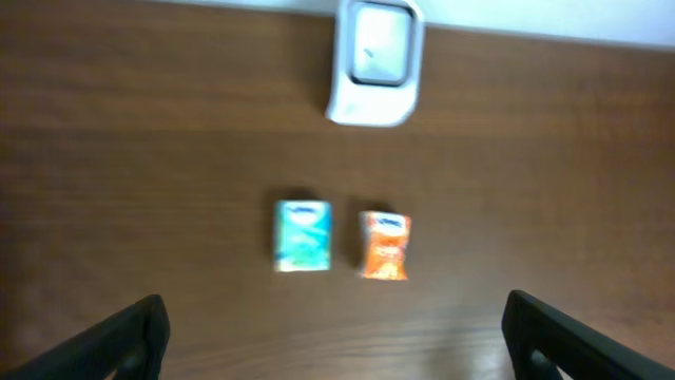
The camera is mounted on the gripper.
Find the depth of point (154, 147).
14.7 inches

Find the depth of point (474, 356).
16.8 inches

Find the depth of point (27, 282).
13.1 inches

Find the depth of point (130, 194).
14.2 inches

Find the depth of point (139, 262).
14.0 inches

